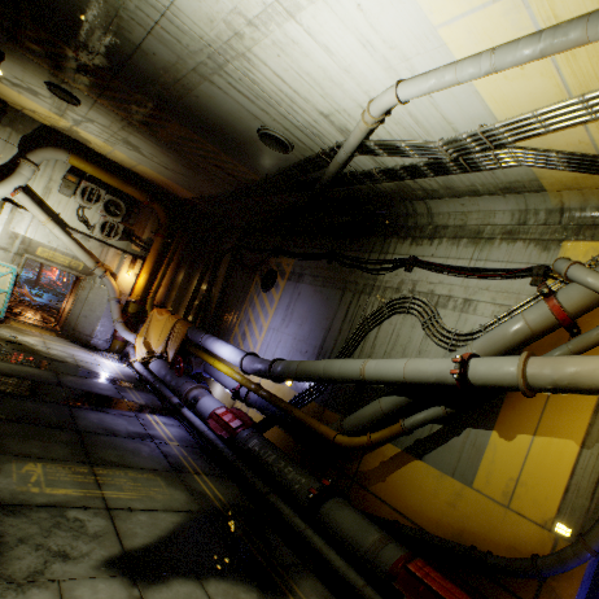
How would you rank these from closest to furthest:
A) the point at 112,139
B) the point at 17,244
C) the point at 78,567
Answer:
the point at 78,567 < the point at 112,139 < the point at 17,244

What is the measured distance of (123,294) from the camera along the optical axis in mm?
18240

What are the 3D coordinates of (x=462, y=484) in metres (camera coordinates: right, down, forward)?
(2.78, 3.15, 6.48)

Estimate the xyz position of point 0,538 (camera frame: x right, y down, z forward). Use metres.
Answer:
(-3.21, 2.63, 4.64)

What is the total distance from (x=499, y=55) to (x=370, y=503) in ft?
24.5

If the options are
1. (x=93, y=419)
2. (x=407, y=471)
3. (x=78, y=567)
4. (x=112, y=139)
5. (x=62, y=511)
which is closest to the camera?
(x=78, y=567)

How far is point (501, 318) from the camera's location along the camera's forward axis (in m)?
7.06

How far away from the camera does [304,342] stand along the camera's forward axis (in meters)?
11.4

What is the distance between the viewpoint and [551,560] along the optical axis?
4.85 metres

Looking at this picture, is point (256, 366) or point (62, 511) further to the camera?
point (256, 366)

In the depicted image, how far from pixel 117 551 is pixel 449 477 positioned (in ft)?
16.7

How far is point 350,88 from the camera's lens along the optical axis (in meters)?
6.83

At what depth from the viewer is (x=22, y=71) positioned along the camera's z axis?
12.5 metres

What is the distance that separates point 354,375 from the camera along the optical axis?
7781mm

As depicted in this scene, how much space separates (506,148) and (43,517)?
8152 mm

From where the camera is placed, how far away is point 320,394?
32.9ft

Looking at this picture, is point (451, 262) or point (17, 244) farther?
point (17, 244)

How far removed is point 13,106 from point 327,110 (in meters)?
13.6

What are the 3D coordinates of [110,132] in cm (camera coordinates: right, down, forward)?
(-574, -505, 1436)

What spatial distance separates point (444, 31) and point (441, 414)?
17.7ft

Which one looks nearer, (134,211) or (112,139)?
(112,139)

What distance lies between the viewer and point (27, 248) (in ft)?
55.3

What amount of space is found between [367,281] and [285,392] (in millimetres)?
3733
